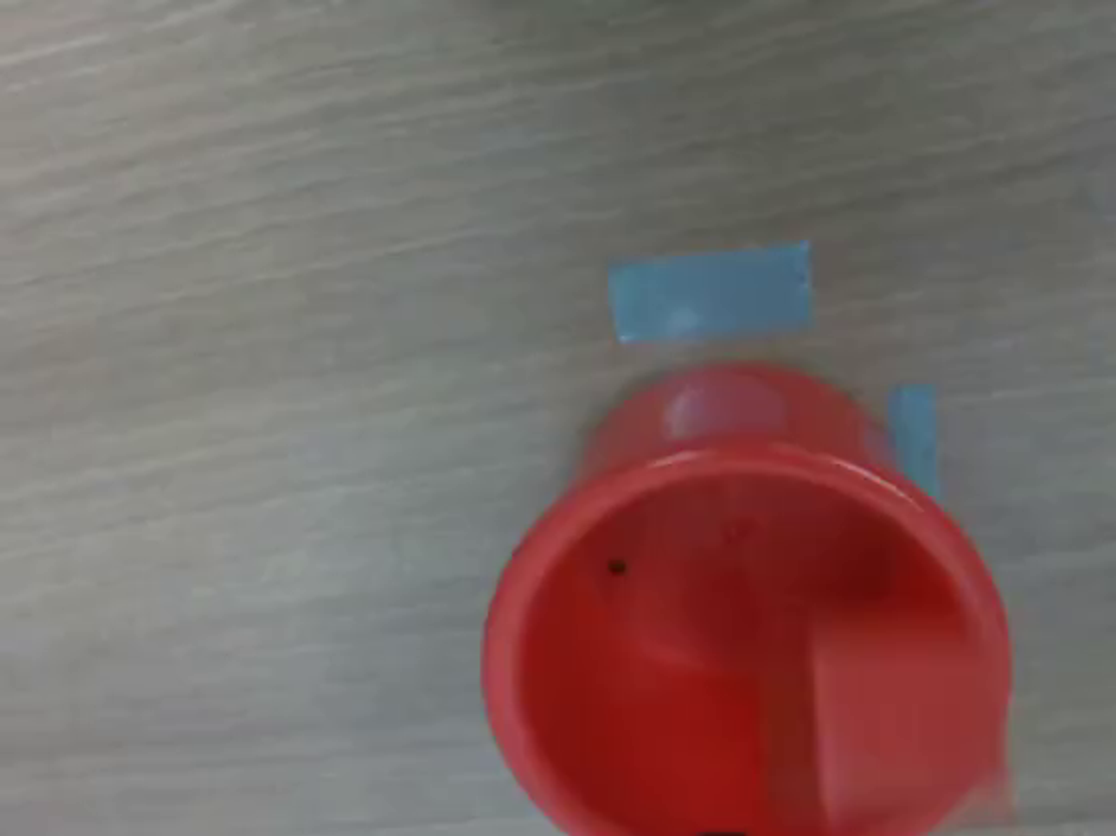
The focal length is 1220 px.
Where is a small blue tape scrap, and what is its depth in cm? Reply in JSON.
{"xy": [731, 291], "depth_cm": 26.7}
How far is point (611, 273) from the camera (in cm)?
26.7
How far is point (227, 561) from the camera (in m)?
0.30
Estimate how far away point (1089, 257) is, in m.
0.26
